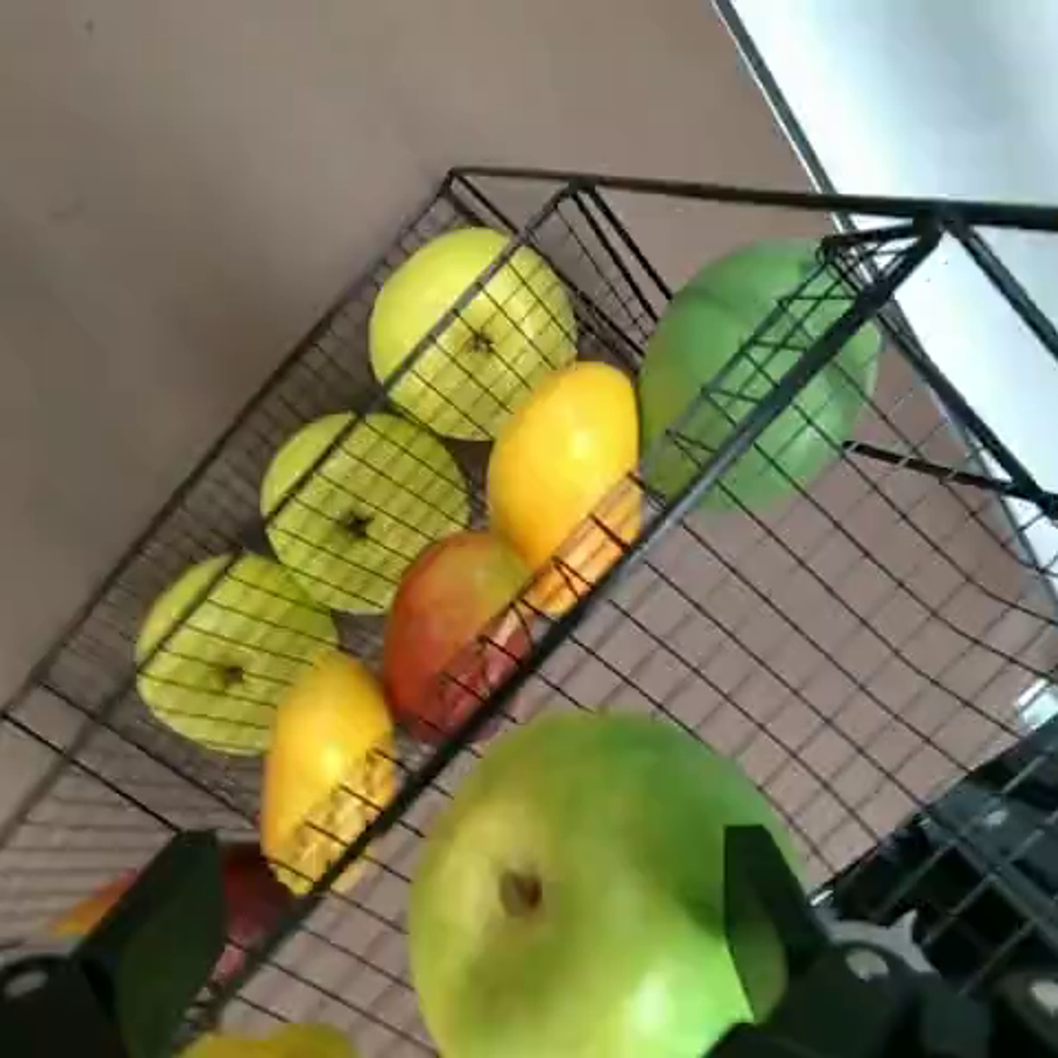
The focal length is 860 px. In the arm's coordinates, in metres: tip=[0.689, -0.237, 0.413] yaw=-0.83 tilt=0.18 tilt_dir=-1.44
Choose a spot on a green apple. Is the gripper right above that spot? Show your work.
Green apple: at (578, 902)
Spot straight below the gripper: (453, 673)
Gap right in the picture ~ 0.016 m
Gap up in the picture ~ -0.009 m
Picture right, in the arm's axes = (cos(yaw), sin(yaw)) = (cos(-0.83), sin(-0.83)) = (0.675, -0.738)
Picture up, in the arm's axes = (-sin(yaw), cos(yaw)) = (0.738, 0.675)
Move = gap right * picture right + gap up * picture up = 0.016 * (0.675, -0.738) + (-0.009) * (0.738, 0.675) = (0.004, -0.018) m
New position = tip + move = (0.689, -0.237) + (0.004, -0.018) = (0.693, -0.255) m
Length of the move = sqrt(0.004**2 + (-0.018)**2) = 0.018 m
Lined up (within 0.02 m)? 0.018 < 0.02, so yes
